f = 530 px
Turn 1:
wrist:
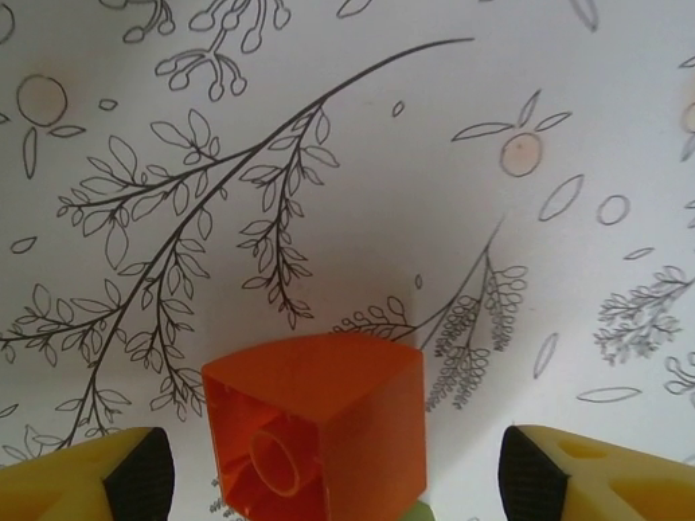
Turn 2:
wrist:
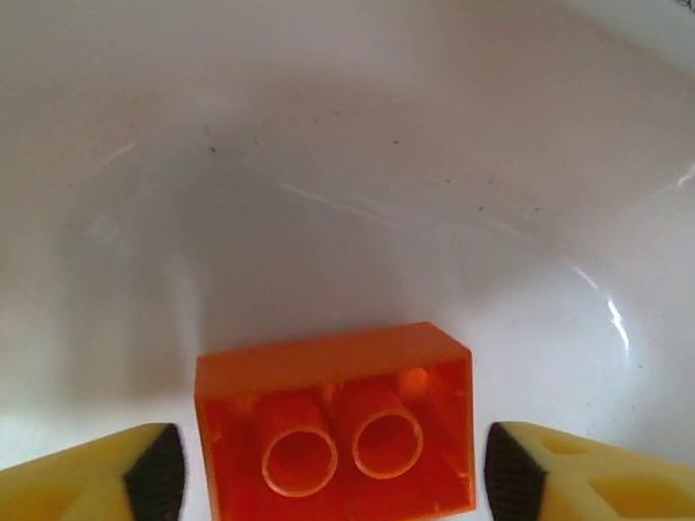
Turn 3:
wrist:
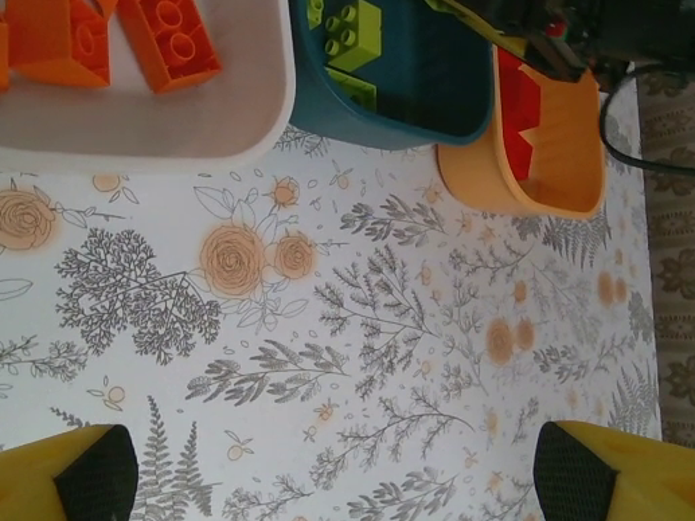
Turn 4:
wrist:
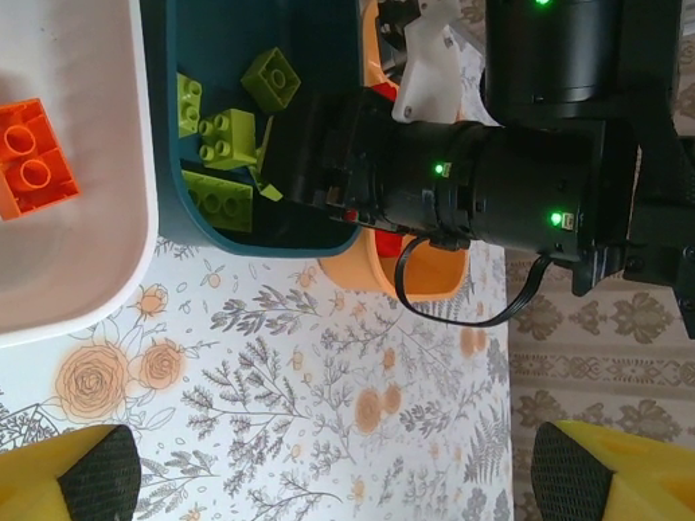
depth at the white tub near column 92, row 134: 25.3 cm.
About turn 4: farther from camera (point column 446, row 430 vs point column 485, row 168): Point column 446, row 430.
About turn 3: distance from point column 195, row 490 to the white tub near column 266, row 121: 18.7 cm.
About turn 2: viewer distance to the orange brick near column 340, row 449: 9.3 cm.
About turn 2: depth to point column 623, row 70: 11.5 cm.
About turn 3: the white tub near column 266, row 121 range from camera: 23.8 cm.
